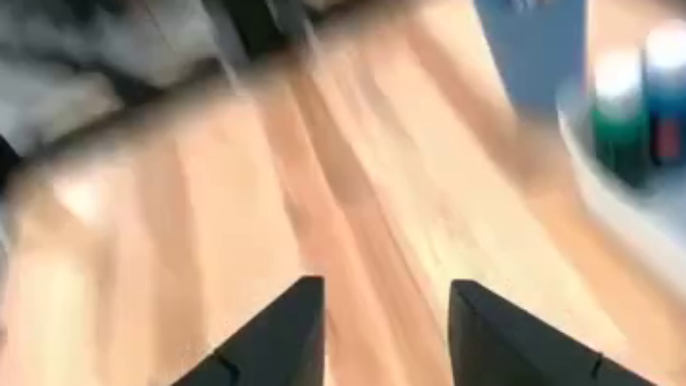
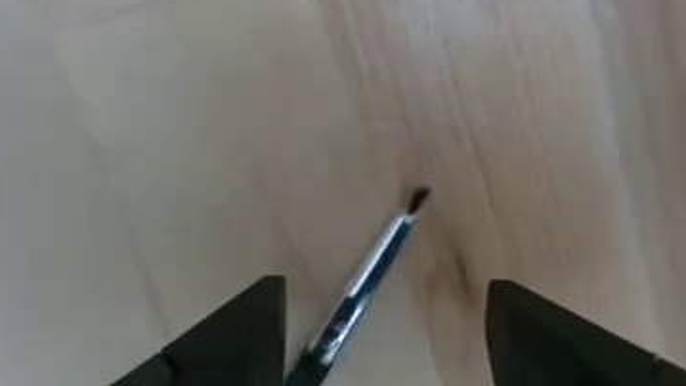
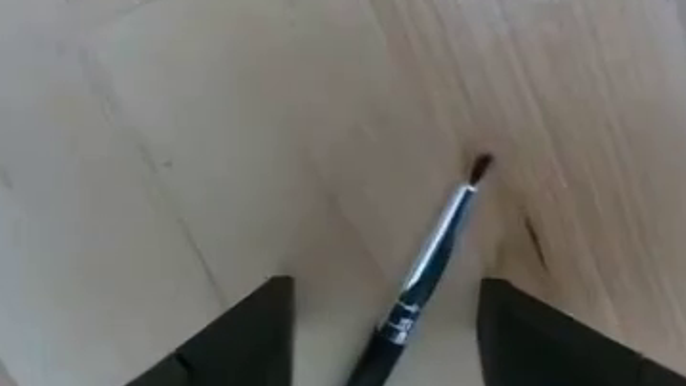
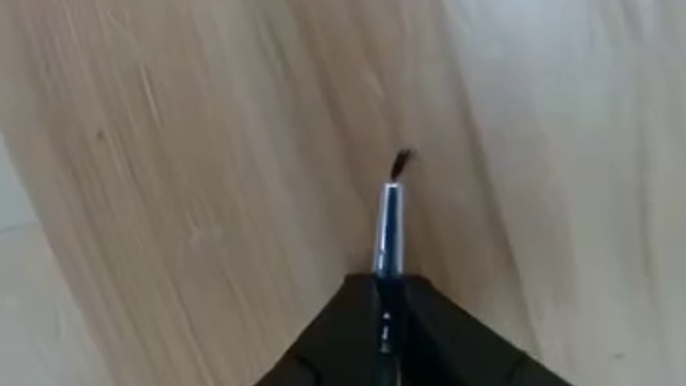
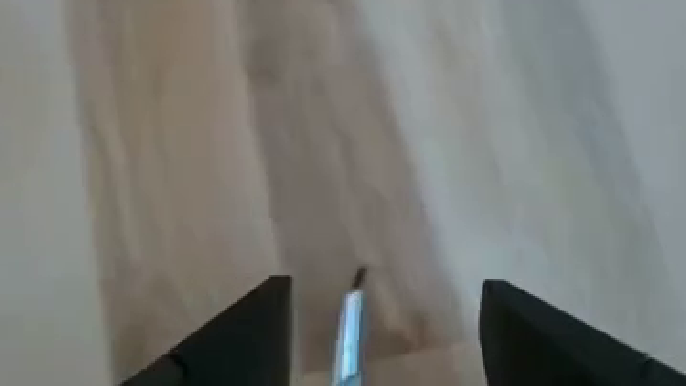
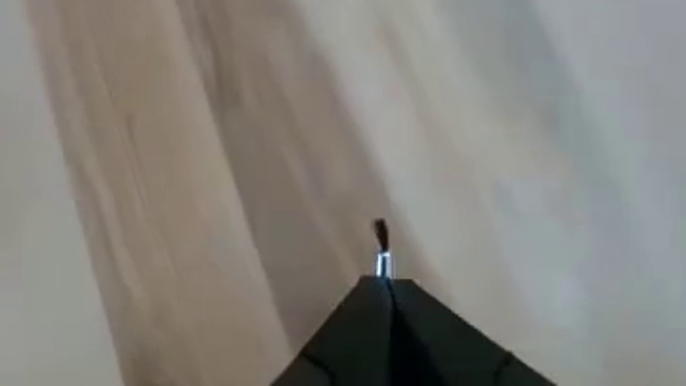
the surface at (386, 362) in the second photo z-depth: 11.7 cm
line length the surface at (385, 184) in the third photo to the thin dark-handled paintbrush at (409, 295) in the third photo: 1.9 cm
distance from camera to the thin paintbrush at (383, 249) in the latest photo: 14.8 cm
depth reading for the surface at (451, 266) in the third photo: 9.7 cm
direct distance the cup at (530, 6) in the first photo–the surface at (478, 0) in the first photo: 4.0 cm
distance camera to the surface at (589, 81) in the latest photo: 14.8 cm
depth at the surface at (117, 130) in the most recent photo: 16.3 cm
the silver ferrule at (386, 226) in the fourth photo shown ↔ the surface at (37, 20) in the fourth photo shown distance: 5.6 cm
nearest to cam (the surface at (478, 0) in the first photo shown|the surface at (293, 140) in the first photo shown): the surface at (478, 0) in the first photo shown
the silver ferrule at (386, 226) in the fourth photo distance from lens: 9.1 cm
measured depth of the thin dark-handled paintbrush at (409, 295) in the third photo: 9.8 cm
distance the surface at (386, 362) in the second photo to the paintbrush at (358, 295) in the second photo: 1.5 cm
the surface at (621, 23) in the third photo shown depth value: 8.8 cm
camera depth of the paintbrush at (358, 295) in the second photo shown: 11.4 cm
